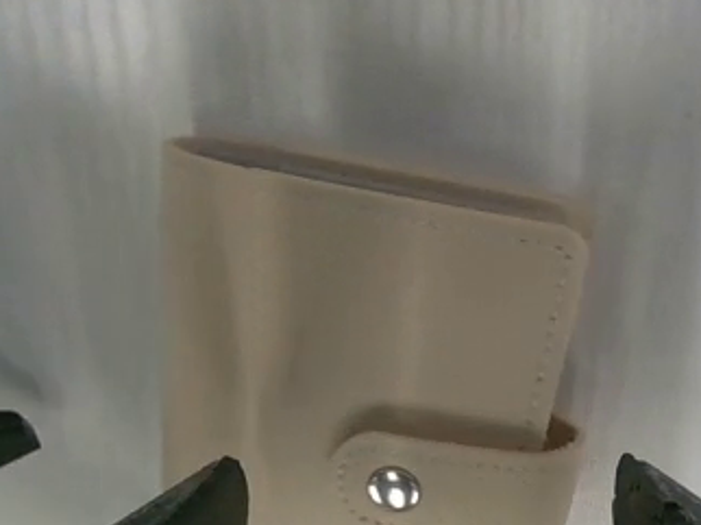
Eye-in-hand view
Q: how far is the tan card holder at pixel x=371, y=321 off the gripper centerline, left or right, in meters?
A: 0.010 meters to the left
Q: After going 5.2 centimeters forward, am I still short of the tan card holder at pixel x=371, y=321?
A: No
